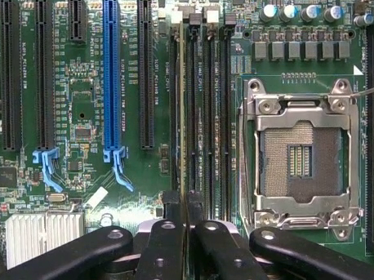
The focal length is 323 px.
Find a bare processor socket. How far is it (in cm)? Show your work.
Position in the image: (300, 156)
Edge pixels: (301, 94), (301, 228)
Size in pixels = 228 - 94 = 134 px
True size ≈ 8.4 cm
Depth = focal length * true size / size in pixels = 323 * 8.4 / 134 = 20.2 cm
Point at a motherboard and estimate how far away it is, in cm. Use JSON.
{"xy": [85, 100], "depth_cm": 20.0}
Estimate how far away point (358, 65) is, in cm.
20.3
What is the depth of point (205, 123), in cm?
19.9
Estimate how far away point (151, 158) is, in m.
0.201
